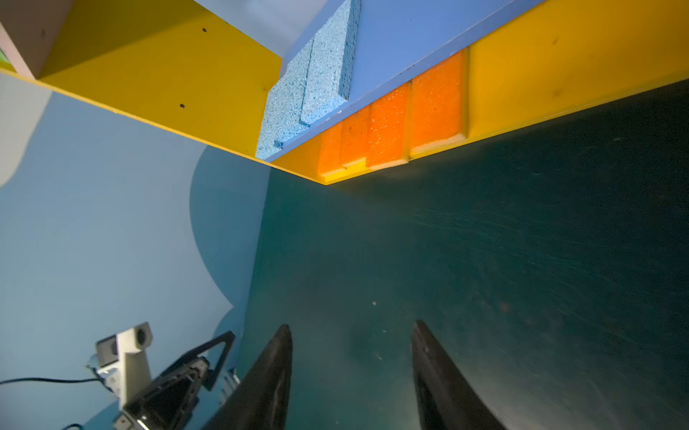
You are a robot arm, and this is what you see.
Along where the gripper points, the separation between its tips and the light blue sponge @ x=281, y=126 is 0.29 m.
Laterally, the blue board @ x=412, y=33 lies away from the gripper tips by 0.06 m to the right.
The orange sponge @ x=388, y=153 sits 0.28 m from the gripper's fingertips.
From the lens, the blue board @ x=412, y=33 is about 0.20 m away.
In the wrist view, the vertical jog that puts the tool tip in line with the blue board @ x=412, y=33 is 0.11 m up.
Aligning the TCP with the light blue sponge @ x=281, y=126 requires a shift to the left.
In the gripper's frame, the light blue sponge @ x=281, y=126 sits relative to its pointing line, up or down, at 0.02 m up.
